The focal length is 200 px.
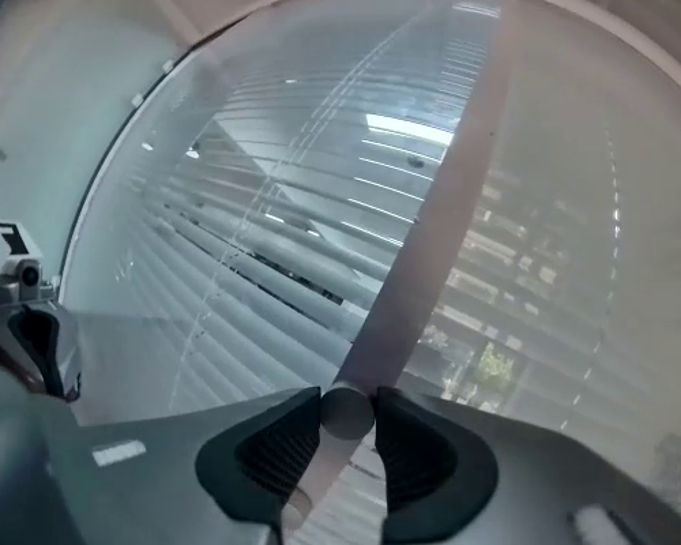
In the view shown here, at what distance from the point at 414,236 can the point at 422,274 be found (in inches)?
0.93

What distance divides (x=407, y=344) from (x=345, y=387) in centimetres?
4.1

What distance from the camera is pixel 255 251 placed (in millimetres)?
170

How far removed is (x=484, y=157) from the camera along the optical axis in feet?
0.378

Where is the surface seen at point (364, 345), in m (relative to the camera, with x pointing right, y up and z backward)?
(0.013, -0.040, -0.108)

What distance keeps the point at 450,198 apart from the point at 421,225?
0.026 meters

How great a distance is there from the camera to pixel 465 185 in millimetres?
114

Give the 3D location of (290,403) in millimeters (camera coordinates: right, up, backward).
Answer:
(-22, -56, -77)

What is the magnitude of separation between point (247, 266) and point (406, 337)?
137mm

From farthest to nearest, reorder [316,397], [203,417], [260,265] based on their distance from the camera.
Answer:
[260,265] > [316,397] > [203,417]

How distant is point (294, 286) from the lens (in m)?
0.147

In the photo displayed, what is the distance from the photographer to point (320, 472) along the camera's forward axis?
97mm

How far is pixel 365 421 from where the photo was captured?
0.091m

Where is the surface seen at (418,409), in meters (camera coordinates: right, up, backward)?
(0.030, -0.052, -0.065)

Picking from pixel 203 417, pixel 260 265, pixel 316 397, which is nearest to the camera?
pixel 203 417

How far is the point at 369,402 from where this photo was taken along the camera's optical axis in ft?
0.301

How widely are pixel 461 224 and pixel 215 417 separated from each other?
15.2 centimetres

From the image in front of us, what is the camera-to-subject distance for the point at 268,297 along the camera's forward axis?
0.504ft

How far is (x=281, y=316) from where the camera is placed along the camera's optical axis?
0.497 ft

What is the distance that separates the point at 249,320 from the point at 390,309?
0.384 ft

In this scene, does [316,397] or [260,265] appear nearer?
[316,397]

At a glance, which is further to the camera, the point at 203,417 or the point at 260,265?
the point at 260,265
